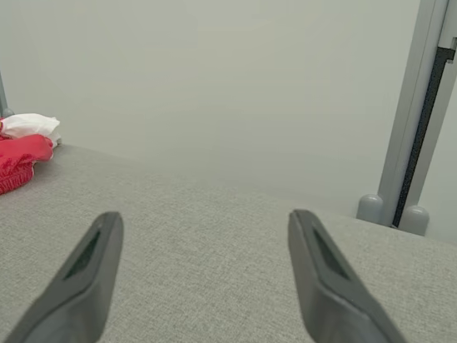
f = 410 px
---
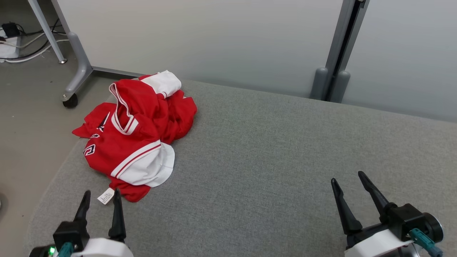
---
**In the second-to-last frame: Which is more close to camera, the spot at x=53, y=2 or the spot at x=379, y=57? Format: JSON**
{"value": "spot at x=379, y=57"}

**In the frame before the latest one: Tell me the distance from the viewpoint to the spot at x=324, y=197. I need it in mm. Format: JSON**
{"value_mm": 758}

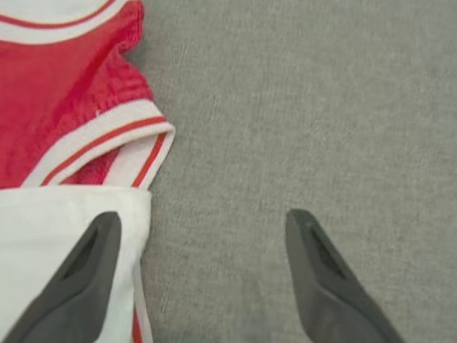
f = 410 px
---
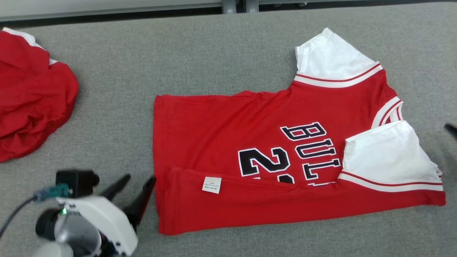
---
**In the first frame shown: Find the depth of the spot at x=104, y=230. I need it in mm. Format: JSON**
{"value_mm": 95}

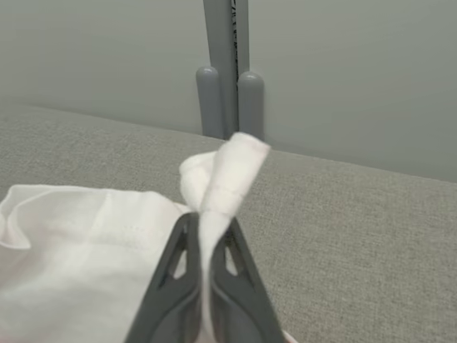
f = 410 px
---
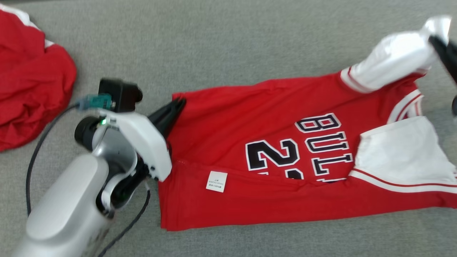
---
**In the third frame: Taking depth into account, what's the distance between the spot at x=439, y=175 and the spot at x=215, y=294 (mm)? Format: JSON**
{"value_mm": 125}

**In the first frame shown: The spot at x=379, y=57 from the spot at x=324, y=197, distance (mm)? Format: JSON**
{"value_mm": 254}

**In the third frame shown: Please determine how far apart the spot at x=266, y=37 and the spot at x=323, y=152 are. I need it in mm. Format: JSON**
{"value_mm": 76}

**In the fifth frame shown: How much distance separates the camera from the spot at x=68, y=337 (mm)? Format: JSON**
{"value_mm": 128}

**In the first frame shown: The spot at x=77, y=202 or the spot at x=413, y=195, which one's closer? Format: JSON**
{"value": "spot at x=77, y=202"}

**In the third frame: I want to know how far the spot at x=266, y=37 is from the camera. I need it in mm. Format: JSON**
{"value_mm": 237}

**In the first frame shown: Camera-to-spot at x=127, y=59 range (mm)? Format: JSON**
{"value_mm": 854}

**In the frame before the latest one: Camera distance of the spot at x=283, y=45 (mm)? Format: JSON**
{"value_mm": 587}

